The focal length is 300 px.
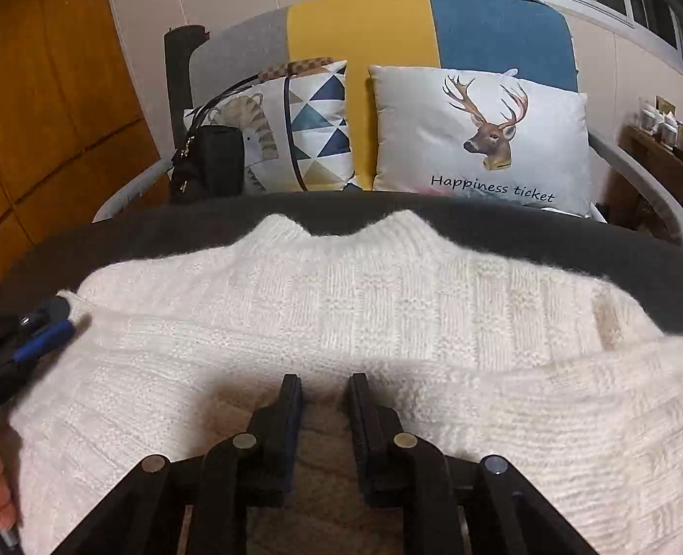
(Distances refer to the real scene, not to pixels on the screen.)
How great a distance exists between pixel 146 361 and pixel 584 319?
248 millimetres

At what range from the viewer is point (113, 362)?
0.144 meters

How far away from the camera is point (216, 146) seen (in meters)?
0.587

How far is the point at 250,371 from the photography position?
0.133 meters

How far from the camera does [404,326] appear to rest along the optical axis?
143mm

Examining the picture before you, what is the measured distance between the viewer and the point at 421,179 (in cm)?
59.8

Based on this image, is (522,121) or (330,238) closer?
(330,238)

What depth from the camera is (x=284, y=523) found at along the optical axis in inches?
3.44

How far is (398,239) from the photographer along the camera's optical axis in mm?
187

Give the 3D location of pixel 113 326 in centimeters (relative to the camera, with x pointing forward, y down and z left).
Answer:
(16.9, 3.2, 16.4)

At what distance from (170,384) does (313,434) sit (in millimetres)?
83

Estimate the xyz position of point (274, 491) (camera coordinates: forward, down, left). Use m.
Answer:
(0.063, 0.056, 0.017)

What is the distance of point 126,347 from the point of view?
0.507ft

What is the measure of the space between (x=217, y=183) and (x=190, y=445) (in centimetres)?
61.5

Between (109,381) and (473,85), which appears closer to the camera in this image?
(109,381)

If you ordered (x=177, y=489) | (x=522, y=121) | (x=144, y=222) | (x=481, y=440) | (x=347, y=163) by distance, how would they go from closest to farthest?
(x=177, y=489) → (x=481, y=440) → (x=144, y=222) → (x=522, y=121) → (x=347, y=163)

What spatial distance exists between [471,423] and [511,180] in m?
0.581

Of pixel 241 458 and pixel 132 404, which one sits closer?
pixel 241 458

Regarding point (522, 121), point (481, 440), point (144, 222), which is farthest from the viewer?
point (522, 121)

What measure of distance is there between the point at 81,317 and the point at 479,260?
29.7cm

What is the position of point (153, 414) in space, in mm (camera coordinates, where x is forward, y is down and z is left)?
(120, 68, 96)

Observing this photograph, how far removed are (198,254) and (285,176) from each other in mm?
517

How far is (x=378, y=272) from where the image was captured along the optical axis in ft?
0.556
